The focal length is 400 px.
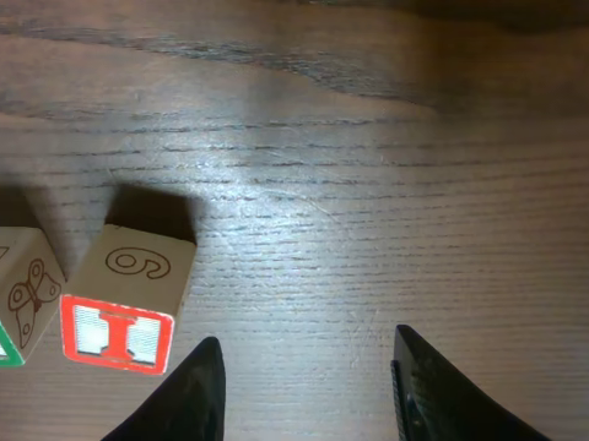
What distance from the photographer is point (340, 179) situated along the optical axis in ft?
0.379

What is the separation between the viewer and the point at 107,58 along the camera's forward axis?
96 millimetres

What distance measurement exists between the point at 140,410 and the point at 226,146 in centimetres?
6.9

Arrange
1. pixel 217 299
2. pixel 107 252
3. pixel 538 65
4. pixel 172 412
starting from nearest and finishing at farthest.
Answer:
1. pixel 172 412
2. pixel 538 65
3. pixel 107 252
4. pixel 217 299

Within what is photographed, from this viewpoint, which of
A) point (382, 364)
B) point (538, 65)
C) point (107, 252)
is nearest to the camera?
point (538, 65)

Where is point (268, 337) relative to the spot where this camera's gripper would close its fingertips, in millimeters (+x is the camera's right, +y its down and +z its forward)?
(-11, 12, 64)

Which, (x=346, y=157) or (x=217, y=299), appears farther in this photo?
(x=217, y=299)

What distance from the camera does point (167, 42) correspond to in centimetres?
9.4

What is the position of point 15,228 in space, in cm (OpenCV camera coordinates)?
(-8.9, 0.3, 12.6)

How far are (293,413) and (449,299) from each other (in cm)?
9.9

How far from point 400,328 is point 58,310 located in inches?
5.07

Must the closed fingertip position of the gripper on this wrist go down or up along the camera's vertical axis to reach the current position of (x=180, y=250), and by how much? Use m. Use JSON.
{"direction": "up", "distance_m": 0.025}

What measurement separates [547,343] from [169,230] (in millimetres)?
154

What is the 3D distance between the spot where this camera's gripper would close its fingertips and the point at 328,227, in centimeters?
4.6

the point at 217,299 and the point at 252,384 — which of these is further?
the point at 252,384

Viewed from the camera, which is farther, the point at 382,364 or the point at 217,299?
the point at 382,364

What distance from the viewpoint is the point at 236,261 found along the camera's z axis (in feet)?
0.443

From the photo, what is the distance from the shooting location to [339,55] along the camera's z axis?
95 millimetres

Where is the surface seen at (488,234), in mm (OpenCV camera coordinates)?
(63, 5, 127)

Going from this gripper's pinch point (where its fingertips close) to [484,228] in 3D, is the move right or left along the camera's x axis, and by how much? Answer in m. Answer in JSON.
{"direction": "right", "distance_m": 0.060}

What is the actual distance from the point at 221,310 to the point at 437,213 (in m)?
0.084

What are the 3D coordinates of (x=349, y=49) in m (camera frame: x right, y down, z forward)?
(0.013, -0.041, 0.094)

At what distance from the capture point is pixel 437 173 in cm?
11.4

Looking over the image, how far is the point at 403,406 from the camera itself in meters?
0.087

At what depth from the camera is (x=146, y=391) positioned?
0.184 metres

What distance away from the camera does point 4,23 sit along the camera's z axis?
9.1 cm

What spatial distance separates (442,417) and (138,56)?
0.326 feet
